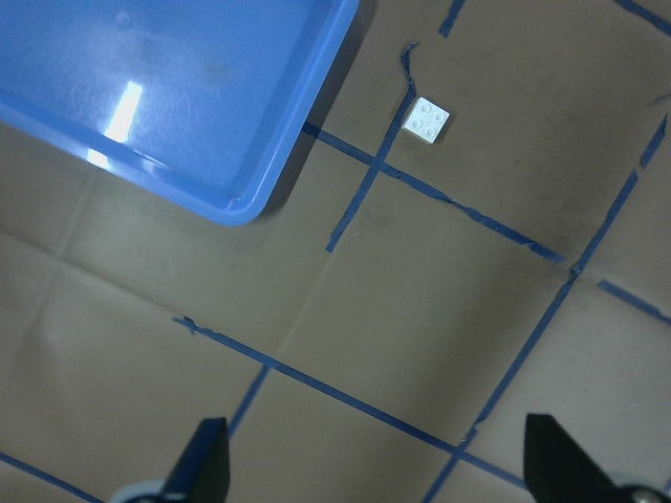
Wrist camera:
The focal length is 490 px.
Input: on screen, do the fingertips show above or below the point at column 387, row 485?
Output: In the camera image, the fingertips are above the point at column 387, row 485.
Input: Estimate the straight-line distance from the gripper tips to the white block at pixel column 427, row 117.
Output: Close to 355mm.
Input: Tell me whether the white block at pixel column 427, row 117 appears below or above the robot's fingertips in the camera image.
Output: The white block at pixel column 427, row 117 appears above the robot's fingertips in the camera image.
